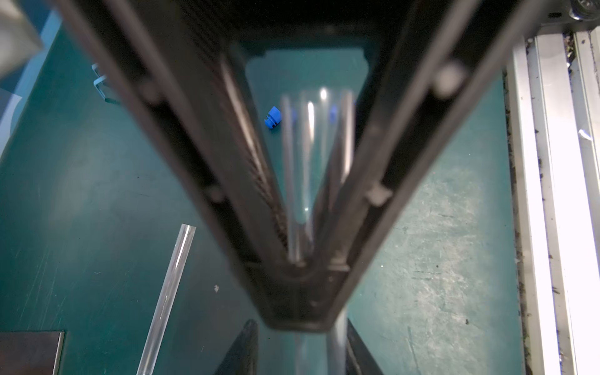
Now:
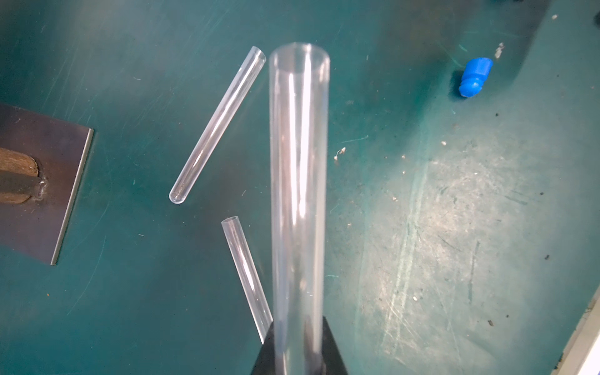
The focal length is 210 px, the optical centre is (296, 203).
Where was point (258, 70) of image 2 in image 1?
[192, 237]
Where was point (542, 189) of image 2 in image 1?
[433, 259]
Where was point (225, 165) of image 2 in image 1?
[182, 326]
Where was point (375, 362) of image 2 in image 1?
out of view
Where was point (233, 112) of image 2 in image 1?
[179, 276]
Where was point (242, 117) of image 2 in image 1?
[187, 278]
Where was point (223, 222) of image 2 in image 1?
out of view
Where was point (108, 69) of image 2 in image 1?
[72, 272]
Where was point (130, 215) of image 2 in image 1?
out of view
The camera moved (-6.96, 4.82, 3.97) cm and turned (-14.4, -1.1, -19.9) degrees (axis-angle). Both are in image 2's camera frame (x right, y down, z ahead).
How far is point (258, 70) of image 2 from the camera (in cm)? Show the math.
Same point in image 1: (192, 237)
Lens distortion: small, but non-square pixels can throw off triangulation
Estimated depth ≈ 19.2 cm
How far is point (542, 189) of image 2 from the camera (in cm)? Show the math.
Same point in image 1: (433, 259)
Lens distortion: small
With the camera's turn undone = (433, 259) rotated by (14.4, 1.1, 19.9) degrees = (413, 248)
Parallax in x = 413 - 542 = -129 px
Pixels from centre = 413 - 296 = 117 px
Depth = (focal length × move right - pixels from centre × move ahead) / parallax = (210 × (-6.96) - 117 × 3.97) / (-129) = (-1461.6 - 464.49) / (-129) = -1926.09 / (-129) = 14.9 cm
